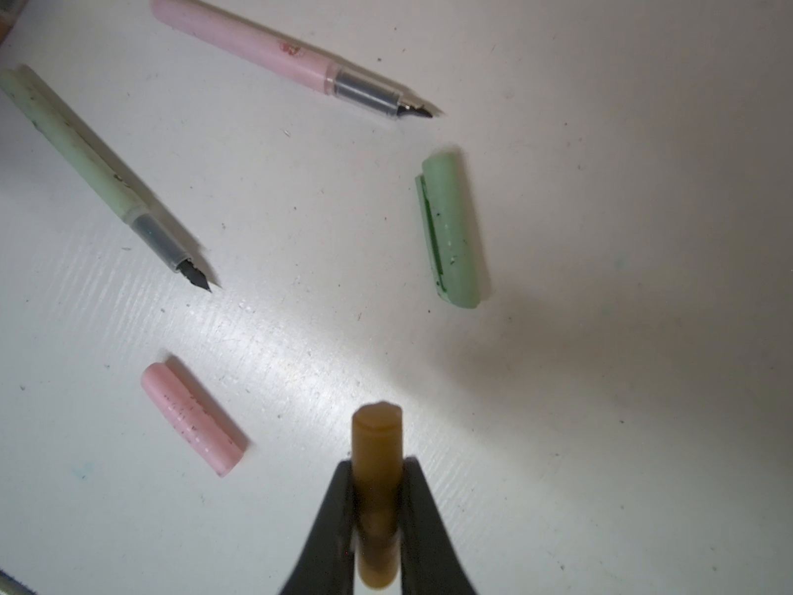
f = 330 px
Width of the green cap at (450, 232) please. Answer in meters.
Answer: About 0.018 m, judging by the image.
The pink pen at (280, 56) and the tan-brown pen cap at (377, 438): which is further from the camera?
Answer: The pink pen sits farther back.
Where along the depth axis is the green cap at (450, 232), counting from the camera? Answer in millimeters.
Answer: Maybe 130 mm.
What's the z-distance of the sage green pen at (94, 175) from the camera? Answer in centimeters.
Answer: It's roughly 14.2 cm from the lens.
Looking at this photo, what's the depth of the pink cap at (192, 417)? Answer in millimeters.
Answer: That's 150 mm.
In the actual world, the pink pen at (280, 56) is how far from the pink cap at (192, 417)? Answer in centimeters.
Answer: About 14.8 cm.
